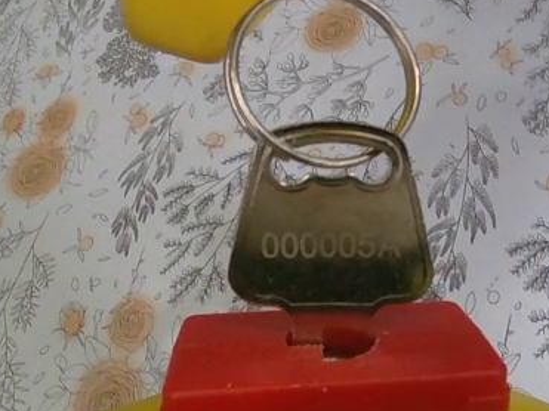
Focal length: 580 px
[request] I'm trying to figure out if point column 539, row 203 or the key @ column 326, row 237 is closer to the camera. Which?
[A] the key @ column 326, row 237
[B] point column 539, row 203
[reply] A
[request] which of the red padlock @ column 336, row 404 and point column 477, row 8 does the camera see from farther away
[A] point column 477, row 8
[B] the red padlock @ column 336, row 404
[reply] A
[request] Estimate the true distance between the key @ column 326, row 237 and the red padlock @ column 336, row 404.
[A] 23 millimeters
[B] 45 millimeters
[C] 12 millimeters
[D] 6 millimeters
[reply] A
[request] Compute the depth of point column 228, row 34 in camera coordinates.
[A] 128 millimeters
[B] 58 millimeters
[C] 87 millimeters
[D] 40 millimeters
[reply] C
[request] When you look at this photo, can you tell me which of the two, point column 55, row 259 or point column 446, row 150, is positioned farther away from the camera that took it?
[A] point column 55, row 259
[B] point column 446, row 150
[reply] A
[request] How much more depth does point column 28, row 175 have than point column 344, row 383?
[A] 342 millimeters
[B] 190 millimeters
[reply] A
